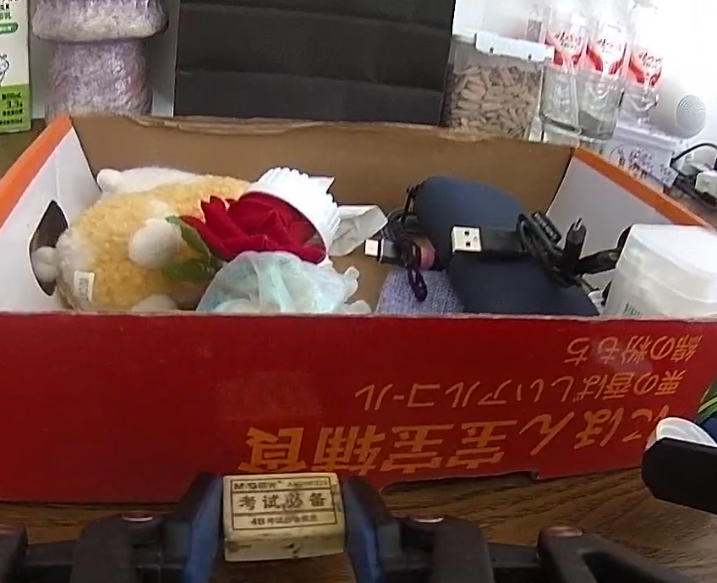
Input: Looking at this photo, is the spot at 163,402 or the spot at 502,444 farther from where the picture was taken?
Output: The spot at 502,444
Input: Looking at this photo, is the spot at 655,73 or the spot at 246,473 farther from where the picture was taken?
Output: The spot at 655,73
Input: Looking at this photo, is the spot at 61,247 or the spot at 208,162 farther from where the picture was taken?
Output: The spot at 208,162
Input: What depth would a depth sensor at the camera report for the spot at 659,478? [mm]
Output: About 174 millimetres
Input: Estimate the distance that separates the spot at 659,478 and the spot at 246,473. [mm]
Output: About 126 millimetres
